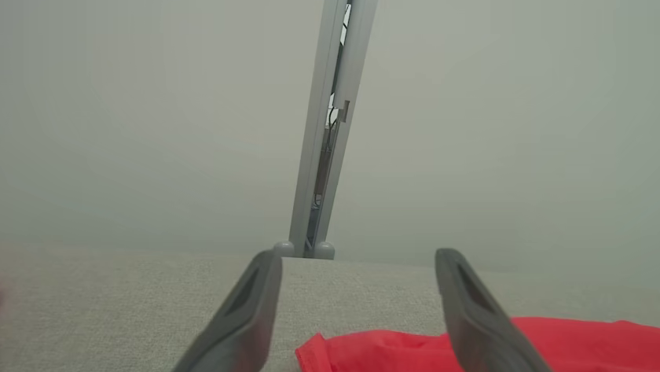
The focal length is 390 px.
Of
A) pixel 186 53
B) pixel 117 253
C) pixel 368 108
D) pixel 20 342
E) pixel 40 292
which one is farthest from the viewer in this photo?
pixel 368 108

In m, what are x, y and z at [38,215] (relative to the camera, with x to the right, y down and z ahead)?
(-0.462, 0.049, 0.638)

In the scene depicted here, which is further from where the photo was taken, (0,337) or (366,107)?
(366,107)

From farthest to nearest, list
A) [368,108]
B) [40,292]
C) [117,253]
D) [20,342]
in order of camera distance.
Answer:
[368,108] > [117,253] > [40,292] > [20,342]

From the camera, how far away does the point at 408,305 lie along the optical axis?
35.3cm

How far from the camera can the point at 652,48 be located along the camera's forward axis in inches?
25.34

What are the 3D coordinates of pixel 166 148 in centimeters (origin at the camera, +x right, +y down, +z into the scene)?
(-25.1, -5.6, 62.4)

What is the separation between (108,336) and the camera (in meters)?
0.260

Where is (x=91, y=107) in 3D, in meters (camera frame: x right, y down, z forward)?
(-0.341, -0.111, 0.592)

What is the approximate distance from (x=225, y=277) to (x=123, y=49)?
387 millimetres

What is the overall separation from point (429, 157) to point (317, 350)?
0.518 m

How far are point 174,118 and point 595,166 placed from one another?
76.4cm

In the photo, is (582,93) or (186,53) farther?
(582,93)

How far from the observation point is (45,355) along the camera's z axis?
23.7cm

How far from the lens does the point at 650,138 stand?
0.708 meters

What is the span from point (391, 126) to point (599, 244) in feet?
1.826

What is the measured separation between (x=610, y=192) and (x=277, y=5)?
72.0 cm

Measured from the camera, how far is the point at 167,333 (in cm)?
27.0

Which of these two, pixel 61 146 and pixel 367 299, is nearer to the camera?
pixel 367 299

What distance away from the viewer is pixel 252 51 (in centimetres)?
59.0

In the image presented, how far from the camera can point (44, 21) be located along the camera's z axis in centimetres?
54.9

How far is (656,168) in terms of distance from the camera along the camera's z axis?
28.88 inches

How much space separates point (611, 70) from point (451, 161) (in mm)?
321
